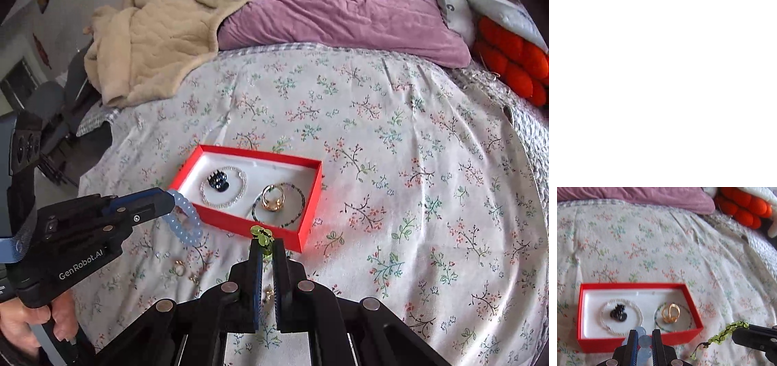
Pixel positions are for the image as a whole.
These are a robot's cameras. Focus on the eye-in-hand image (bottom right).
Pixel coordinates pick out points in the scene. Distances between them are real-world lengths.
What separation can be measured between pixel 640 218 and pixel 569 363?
1.357 feet

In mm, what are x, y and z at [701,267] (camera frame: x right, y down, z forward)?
(96, -25, 398)

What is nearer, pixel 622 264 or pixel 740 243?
pixel 622 264

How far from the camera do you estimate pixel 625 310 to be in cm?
21.4

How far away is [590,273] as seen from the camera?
0.903 ft

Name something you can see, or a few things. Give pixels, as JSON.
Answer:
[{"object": "green bracelet", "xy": [725, 333]}, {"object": "box", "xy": [638, 344]}]

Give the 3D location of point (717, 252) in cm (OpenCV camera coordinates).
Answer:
(17.2, -8.3, 47.4)

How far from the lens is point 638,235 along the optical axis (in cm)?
38.6

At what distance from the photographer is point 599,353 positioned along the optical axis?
180 millimetres

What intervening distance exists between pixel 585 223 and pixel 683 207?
1.564 feet

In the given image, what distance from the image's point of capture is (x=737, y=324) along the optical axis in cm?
14.4

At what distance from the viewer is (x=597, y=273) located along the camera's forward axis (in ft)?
0.916

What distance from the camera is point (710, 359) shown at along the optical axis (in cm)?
22.8

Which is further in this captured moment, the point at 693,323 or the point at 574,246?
the point at 574,246

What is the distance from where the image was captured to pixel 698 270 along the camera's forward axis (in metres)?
0.384

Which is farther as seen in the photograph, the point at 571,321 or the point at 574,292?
the point at 574,292

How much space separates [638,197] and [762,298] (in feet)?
1.928

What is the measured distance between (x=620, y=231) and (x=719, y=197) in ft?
2.388
